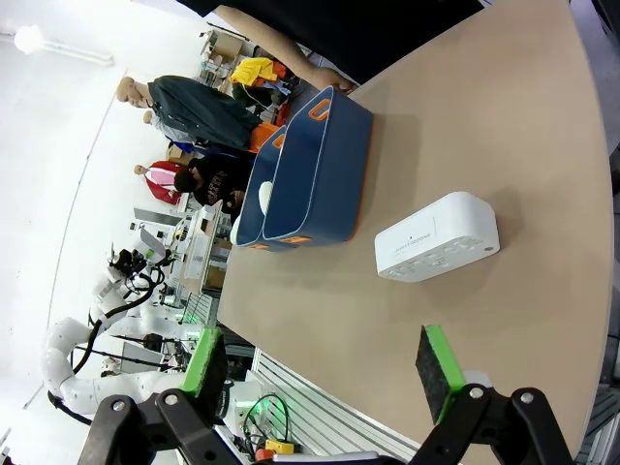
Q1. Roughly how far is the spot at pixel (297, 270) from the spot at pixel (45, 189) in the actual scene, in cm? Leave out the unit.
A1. 532.4

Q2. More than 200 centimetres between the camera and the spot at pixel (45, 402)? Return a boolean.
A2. True

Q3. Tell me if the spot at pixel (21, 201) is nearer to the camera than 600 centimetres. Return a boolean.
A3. True

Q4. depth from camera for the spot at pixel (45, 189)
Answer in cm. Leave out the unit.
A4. 419.1

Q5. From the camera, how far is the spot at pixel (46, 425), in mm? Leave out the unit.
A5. 3171

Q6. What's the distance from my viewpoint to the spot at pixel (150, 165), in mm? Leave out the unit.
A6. 5117

